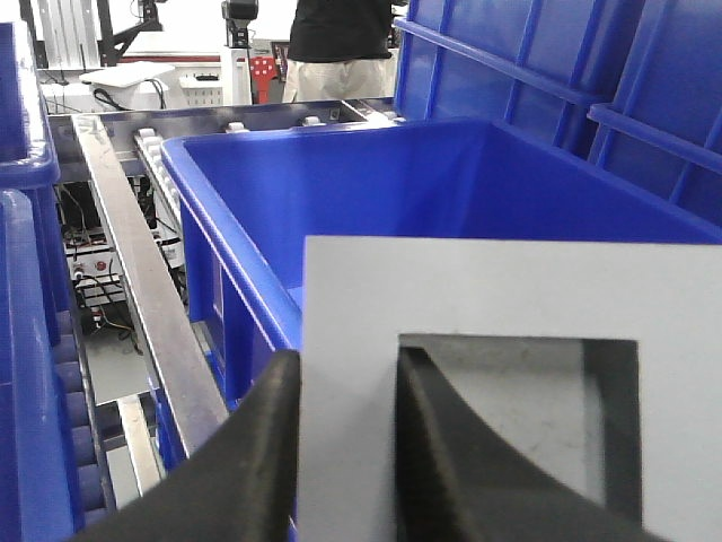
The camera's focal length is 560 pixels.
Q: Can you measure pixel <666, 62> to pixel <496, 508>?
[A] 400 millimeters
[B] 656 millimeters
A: B
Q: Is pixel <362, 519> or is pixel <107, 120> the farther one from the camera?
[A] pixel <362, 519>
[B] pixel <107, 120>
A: B
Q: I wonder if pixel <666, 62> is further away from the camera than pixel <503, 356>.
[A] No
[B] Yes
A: B
